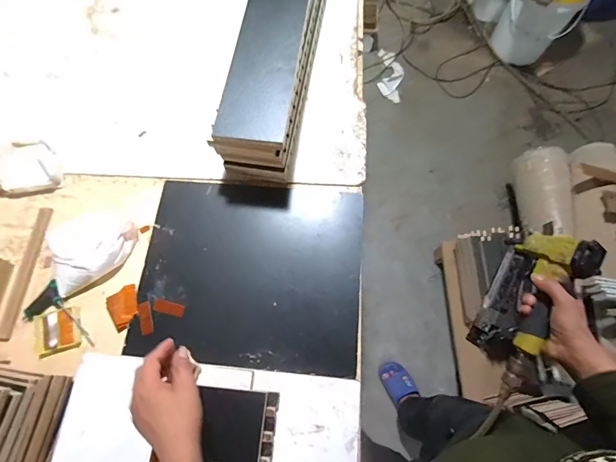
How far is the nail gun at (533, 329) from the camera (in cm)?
50.1
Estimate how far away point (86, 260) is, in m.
0.564
